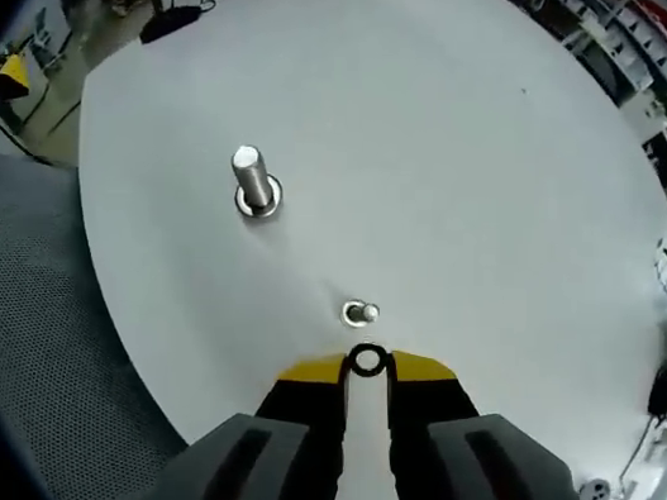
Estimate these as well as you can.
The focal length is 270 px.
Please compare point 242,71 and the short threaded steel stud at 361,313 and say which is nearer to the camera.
short threaded steel stud at 361,313
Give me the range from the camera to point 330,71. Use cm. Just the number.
24.8
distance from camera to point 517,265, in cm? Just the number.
21.2
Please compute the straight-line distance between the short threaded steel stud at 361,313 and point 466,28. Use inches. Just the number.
20.4
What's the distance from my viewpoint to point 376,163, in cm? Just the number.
22.2
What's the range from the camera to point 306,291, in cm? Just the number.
19.2
